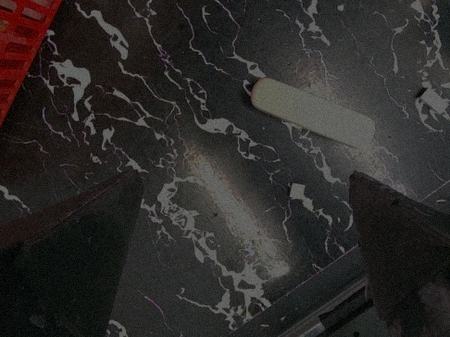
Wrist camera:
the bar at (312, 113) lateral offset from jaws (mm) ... right by 53
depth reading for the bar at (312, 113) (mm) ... 292
